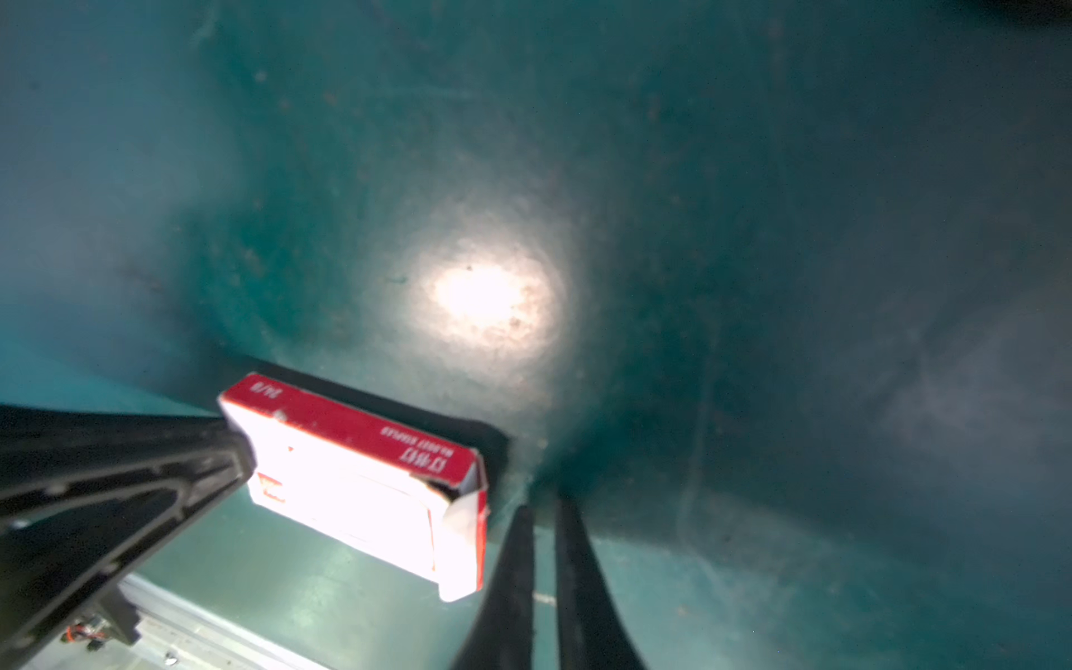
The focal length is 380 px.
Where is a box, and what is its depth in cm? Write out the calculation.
Pixel: (348, 482)
Edge pixels: (219, 401), (485, 538)
Size in pixels = √((485 − 219)² + (538 − 401)²) = 299 px
Actual size ≈ 7.5 cm
Depth = focal length × actual size / size in pixels = 380 × 7.5 / 299 = 9.5 cm
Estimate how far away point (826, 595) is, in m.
0.083
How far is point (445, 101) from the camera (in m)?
0.062
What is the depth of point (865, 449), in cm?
6.7
